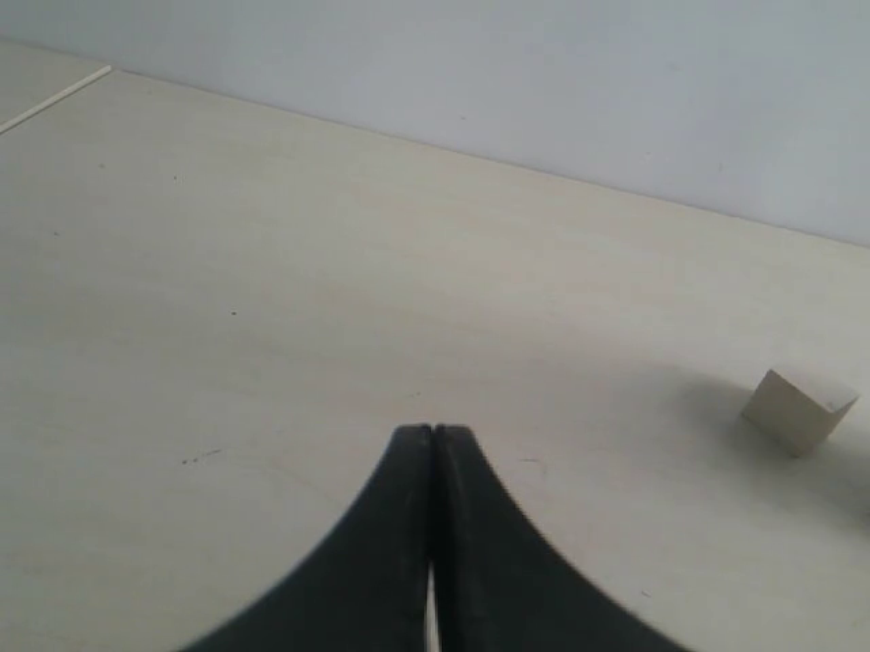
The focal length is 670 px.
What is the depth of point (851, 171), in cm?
62.6
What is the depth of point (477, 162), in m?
0.663
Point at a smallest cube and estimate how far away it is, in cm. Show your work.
Pixel: (801, 409)
Edge pixels: (772, 438), (818, 377)
Apparent size = sqrt((818 - 772)^2 + (438 - 377)^2) = 76 px
Real size ≈ 4.5 cm
Distance from the camera = focal length * real size / apparent size = 670 * 4.5 / 76 = 39.7 cm
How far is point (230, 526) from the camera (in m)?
0.300
